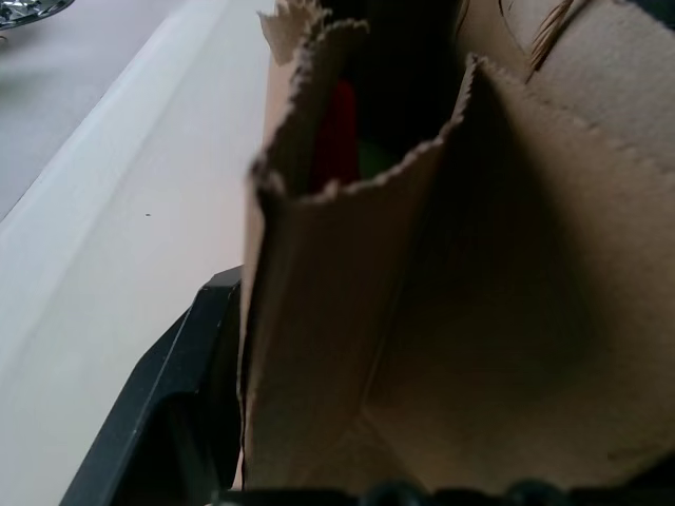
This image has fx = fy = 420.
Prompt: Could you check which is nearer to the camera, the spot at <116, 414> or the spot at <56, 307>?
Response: The spot at <116, 414>.

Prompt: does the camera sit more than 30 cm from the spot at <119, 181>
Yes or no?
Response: No.

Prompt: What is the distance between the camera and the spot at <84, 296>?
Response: 19.8 cm.

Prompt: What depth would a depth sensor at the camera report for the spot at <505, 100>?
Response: 6.0 cm.

